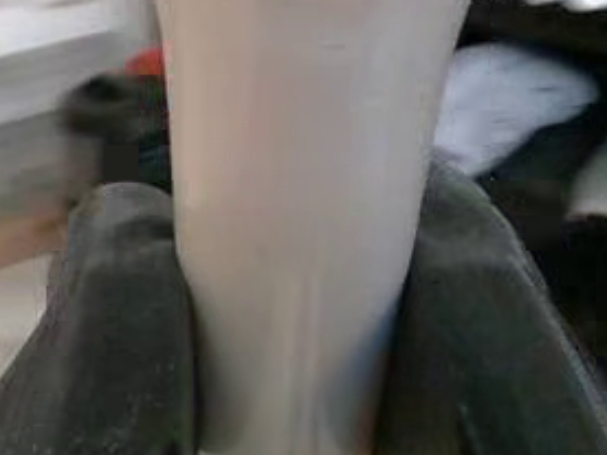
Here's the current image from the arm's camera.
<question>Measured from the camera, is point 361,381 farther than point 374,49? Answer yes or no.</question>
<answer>yes</answer>
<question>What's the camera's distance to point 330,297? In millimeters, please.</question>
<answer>75 mm</answer>
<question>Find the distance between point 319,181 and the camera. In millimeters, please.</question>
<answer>67 mm</answer>
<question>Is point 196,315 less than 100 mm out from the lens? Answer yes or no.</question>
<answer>yes</answer>
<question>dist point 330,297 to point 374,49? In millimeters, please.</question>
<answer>22 mm</answer>
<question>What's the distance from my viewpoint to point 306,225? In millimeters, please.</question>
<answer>70 mm</answer>
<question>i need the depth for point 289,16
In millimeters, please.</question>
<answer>60 mm</answer>
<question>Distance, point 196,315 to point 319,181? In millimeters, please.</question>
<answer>20 mm</answer>
